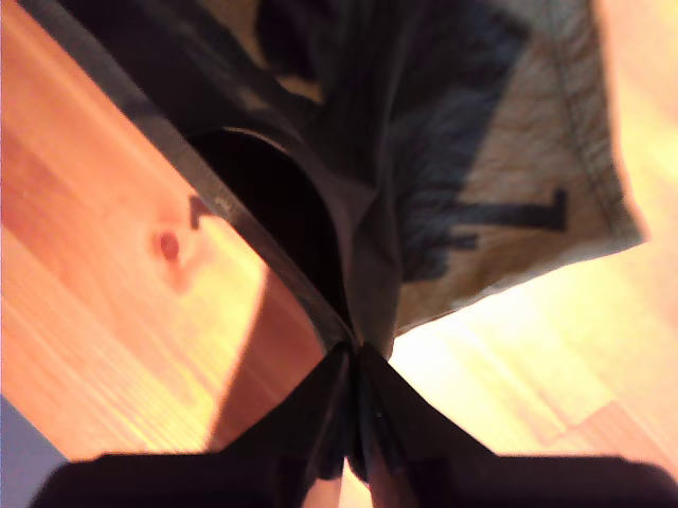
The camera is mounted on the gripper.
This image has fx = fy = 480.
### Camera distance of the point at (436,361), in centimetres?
27.3 cm

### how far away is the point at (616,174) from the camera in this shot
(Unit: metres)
0.244 m

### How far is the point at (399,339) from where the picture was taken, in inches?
10.7 in

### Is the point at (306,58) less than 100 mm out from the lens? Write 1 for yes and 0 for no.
0

